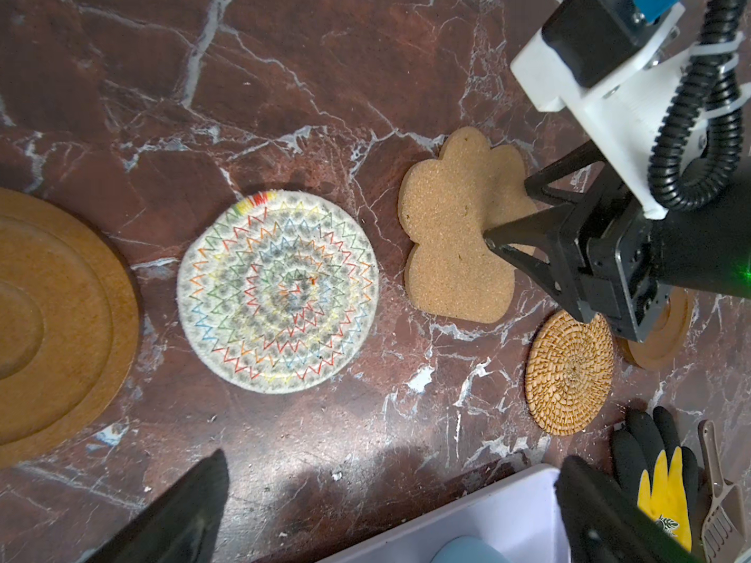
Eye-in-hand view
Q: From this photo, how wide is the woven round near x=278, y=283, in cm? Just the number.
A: 10.6
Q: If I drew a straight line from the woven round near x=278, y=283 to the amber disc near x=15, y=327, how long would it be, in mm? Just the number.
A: 108
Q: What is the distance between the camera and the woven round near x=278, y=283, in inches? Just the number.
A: 7.7
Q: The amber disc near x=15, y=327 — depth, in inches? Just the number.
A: 5.9
